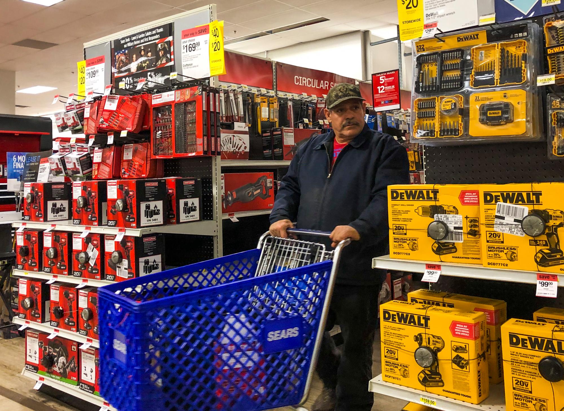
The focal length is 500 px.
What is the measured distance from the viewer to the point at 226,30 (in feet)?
31.8

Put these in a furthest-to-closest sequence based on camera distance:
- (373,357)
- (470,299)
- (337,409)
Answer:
(373,357) → (337,409) → (470,299)

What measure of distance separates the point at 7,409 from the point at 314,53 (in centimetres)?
924

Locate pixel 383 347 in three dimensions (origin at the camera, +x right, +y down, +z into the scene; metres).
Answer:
(0.41, 0.58, 2.05)

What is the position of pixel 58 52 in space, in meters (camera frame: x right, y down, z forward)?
(-4.66, -3.20, 10.51)

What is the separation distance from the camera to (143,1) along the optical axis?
778 centimetres

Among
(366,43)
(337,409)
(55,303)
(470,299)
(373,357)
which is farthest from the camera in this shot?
(366,43)

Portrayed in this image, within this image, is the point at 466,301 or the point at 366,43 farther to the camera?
the point at 366,43

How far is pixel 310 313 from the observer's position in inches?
78.8

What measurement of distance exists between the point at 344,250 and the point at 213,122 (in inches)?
56.1

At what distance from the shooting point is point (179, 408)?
174 centimetres

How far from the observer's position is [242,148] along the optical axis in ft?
13.4

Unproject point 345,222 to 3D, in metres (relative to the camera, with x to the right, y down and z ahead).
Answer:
(0.32, 0.09, 2.57)

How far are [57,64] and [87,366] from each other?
32.8ft

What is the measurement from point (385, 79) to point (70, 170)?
152 inches

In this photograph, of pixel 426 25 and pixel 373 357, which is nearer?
pixel 426 25

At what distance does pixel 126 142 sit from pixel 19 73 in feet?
34.7

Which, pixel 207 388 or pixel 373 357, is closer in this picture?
pixel 207 388

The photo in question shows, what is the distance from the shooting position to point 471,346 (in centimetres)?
179

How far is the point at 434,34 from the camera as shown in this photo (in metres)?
2.12

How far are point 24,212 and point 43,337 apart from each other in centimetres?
97

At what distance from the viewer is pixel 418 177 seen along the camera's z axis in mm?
6027

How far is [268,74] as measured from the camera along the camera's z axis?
20.2 feet
